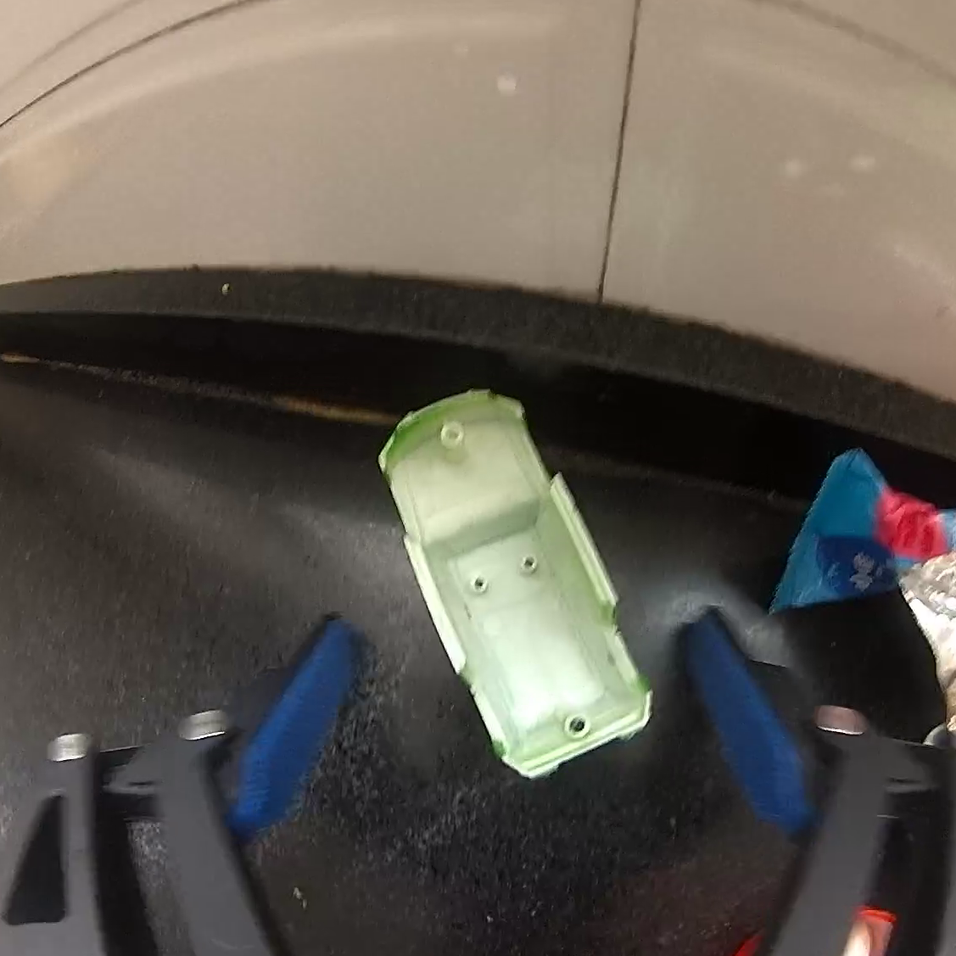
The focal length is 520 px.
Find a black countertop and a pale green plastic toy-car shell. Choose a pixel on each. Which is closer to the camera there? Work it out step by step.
Black countertop: pixel (91, 576), depth ≈ 12.9 cm
Pale green plastic toy-car shell: pixel (515, 580), depth ≈ 10.7 cm
Depths: 10.7 < 12.9
Closer to the camera: pale green plastic toy-car shell
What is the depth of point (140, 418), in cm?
15.4
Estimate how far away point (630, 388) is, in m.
0.107
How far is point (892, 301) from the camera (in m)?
0.076
